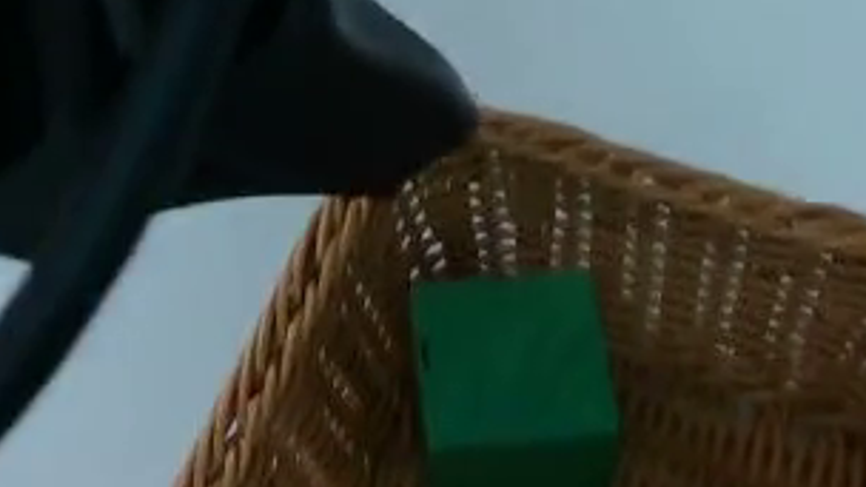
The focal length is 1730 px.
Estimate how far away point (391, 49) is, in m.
0.209
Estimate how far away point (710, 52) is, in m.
0.581
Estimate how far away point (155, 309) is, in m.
0.533
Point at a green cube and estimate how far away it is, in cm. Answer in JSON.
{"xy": [519, 408], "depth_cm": 43.6}
